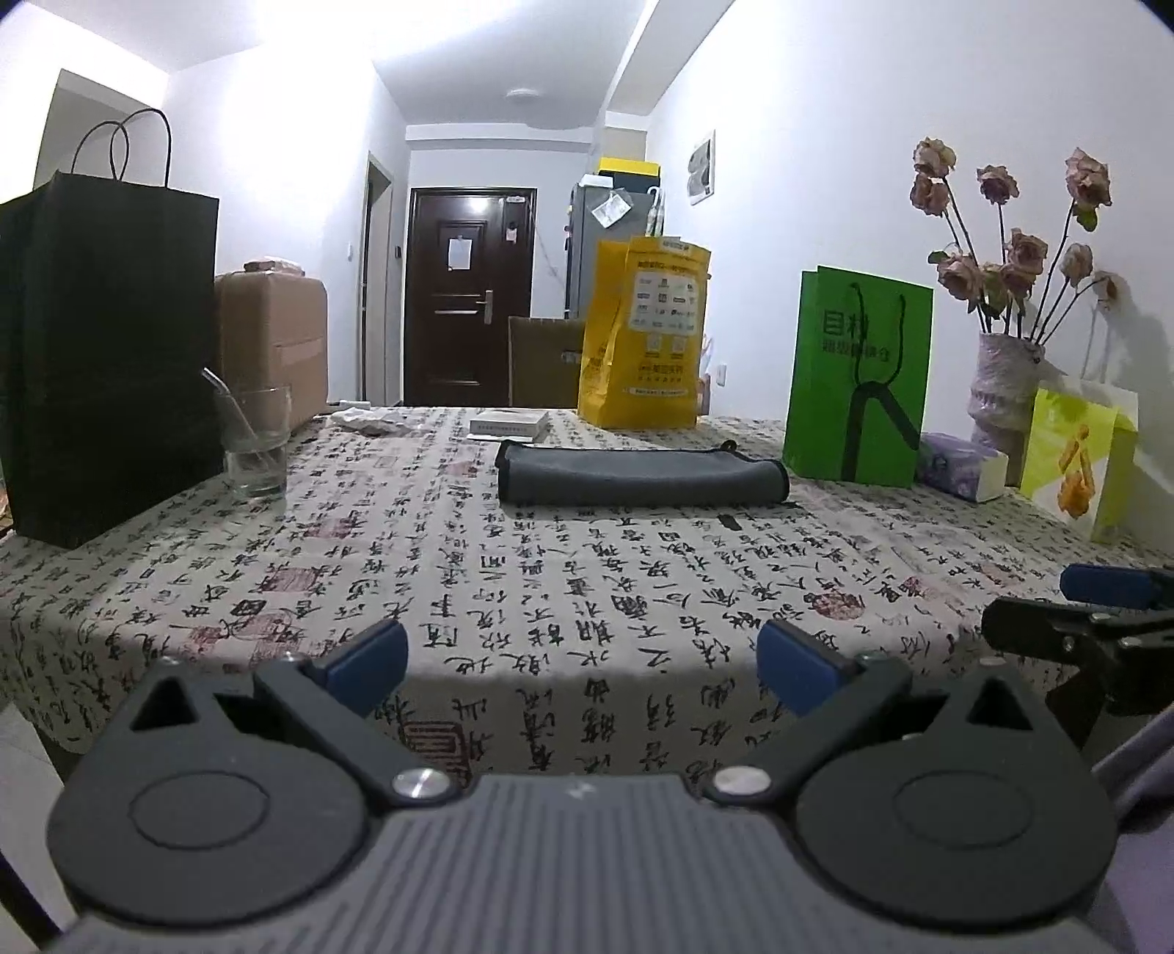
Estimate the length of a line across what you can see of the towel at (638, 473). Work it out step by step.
True span ≈ 29.3 cm
Edges: (496, 472), (789, 475)
Span in the image = √((789 − 496)² + (475 − 472)²) = 293 px
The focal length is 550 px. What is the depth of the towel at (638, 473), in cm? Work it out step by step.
Distance from the camera = focal length × true span / span in the image = 550 × 29.3 / 293 = 55.0 cm
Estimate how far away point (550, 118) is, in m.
3.918
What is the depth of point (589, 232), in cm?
316.2
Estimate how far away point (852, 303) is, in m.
0.591
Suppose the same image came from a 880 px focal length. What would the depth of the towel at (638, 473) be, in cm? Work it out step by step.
Distance from the camera = focal length × true span / span in the image = 880 × 29.3 / 293 = 88.0 cm
